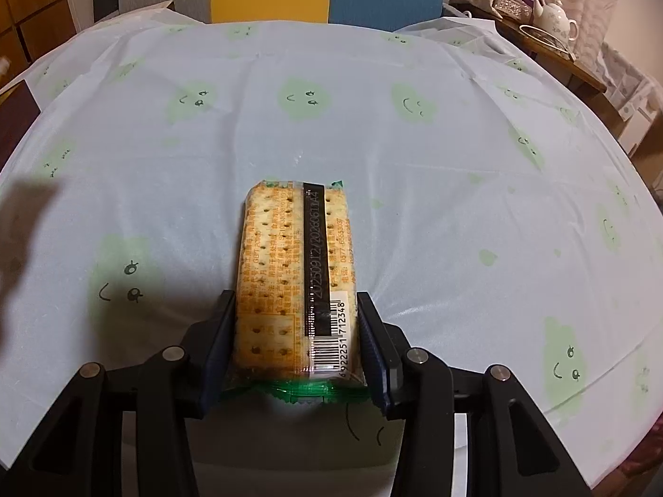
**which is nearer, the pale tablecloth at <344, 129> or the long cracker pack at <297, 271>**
The long cracker pack.

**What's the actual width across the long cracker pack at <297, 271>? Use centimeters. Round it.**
~5 centimeters.

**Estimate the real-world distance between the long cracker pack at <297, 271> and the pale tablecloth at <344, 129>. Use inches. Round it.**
~5 inches.

